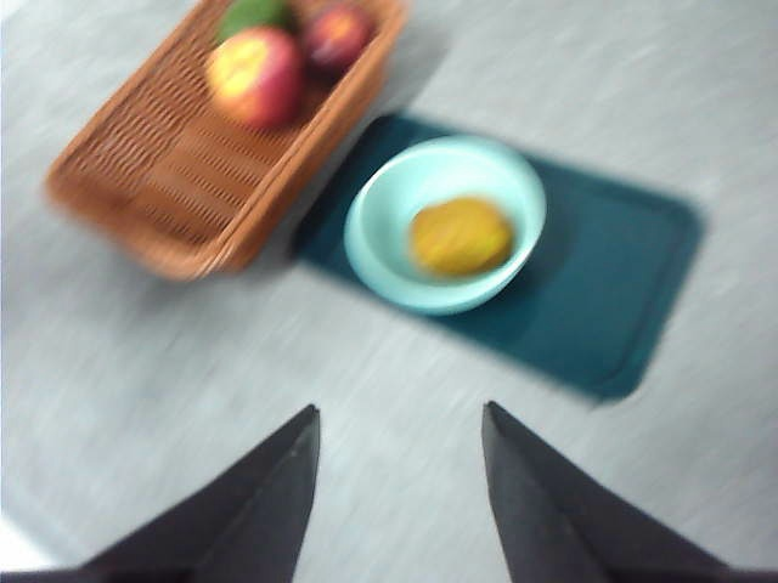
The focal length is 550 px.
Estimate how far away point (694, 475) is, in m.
0.311
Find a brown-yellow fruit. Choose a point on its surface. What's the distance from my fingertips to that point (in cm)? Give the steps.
Where the fingertips would meet: pixel (403, 421), depth ≈ 12.3 cm
Brown-yellow fruit: pixel (461, 237), depth ≈ 34.8 cm
Forward = object depth − fingertip depth = 34.8 − 12.3 = 22.5 cm
Right of the fingertips ≈ 3.9 cm
Down from the fingertips ≈ -6.3 cm
Distance = √(forward² + right² + down²) = √(22.5² + 3.9² + (-6.3)²) = 23.7 cm
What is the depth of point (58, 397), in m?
0.414
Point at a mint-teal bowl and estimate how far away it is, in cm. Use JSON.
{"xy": [366, 237], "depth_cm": 36.6}
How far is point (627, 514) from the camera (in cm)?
7.7
